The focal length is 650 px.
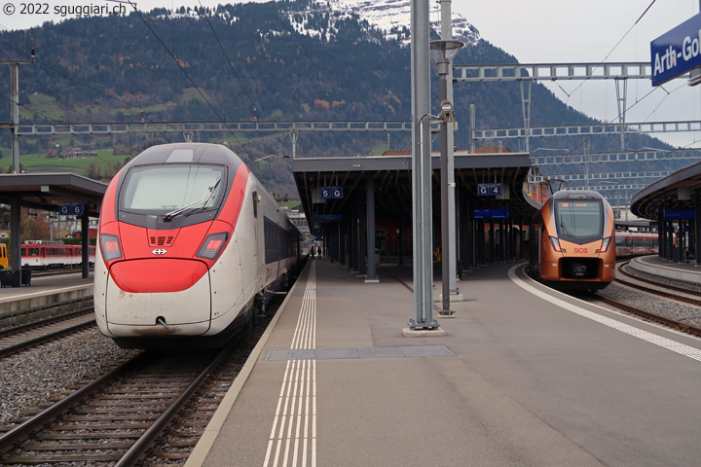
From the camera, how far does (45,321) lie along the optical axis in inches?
657

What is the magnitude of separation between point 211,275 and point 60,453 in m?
3.20

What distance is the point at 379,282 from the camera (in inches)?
985

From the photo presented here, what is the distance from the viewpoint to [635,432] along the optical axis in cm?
559

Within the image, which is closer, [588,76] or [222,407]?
[222,407]

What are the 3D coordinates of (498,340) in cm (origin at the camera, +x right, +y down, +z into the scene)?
(241, 173, 1061)

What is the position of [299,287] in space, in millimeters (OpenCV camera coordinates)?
(-1836, 1941, 23453)

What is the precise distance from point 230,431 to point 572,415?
3156mm

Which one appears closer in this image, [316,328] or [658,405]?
[658,405]

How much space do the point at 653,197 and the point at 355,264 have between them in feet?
61.3

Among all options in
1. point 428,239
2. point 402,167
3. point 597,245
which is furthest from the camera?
point 402,167

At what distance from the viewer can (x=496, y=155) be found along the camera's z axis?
22.8 m

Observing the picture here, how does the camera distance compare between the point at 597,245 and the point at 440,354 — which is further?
the point at 597,245

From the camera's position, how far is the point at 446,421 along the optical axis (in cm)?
594

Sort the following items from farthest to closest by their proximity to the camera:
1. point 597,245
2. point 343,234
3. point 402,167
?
point 343,234 → point 402,167 → point 597,245

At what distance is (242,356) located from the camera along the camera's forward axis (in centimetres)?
1095

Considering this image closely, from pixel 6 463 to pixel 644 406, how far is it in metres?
5.93

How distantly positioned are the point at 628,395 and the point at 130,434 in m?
5.09

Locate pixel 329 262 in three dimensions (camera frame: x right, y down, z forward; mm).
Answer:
(-1888, 2591, 58906)

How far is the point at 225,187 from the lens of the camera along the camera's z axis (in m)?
9.70

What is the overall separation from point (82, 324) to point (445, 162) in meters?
9.30

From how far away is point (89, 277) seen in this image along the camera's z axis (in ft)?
115

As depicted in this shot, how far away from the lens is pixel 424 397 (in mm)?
6805
